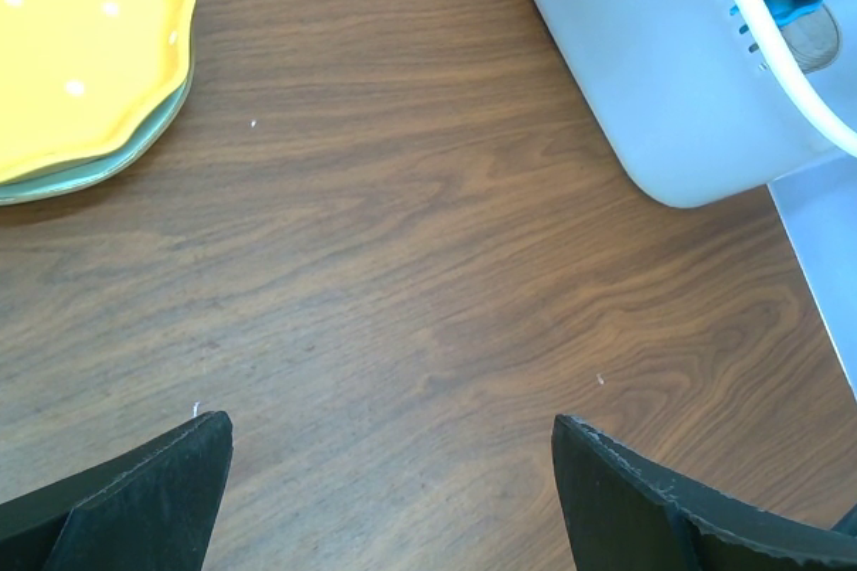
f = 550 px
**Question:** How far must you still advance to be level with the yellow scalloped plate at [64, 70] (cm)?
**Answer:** 19

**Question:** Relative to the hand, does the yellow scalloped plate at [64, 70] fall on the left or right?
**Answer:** left

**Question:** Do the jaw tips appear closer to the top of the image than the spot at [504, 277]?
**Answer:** no

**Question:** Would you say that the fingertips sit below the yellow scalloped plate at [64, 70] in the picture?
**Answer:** yes

